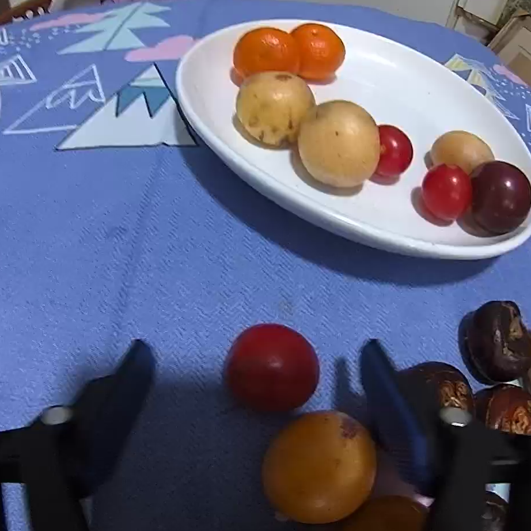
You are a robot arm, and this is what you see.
the red round fruit seen at column 271, row 364 how wide
Answer: 3.2 cm
Between the white plate and the red round fruit seen at column 271, row 364, which is at greater depth?
Answer: the white plate
